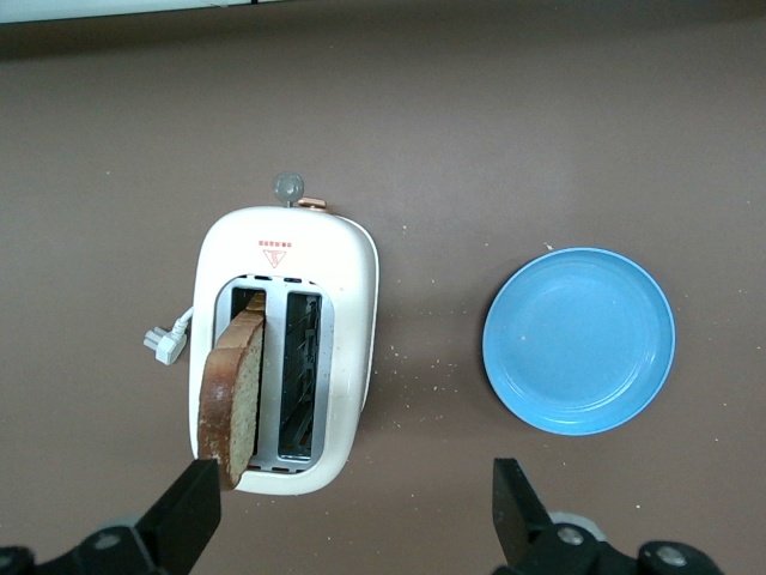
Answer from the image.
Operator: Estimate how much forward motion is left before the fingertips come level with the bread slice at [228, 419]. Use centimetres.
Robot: The forward offset of the bread slice at [228, 419] from the gripper's fingertips along the gripper's pointing direction is 10.6 cm.
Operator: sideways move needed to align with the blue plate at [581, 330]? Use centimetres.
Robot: Compared with the fingertips, the blue plate at [581, 330] sits off to the side by 21.6 cm right.
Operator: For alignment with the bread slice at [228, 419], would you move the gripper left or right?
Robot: Relative to the gripper, the bread slice at [228, 419] is on the left.
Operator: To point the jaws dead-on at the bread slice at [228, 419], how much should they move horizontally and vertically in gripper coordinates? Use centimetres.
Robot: The in-plane displacement from the gripper axis to the bread slice at [228, 419] amounts to 8.3 cm left and 2.2 cm down.
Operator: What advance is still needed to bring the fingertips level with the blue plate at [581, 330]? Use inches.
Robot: Counting only the direction the gripper points, the blue plate at [581, 330] is ahead of the jaw tips by 13.0 in.
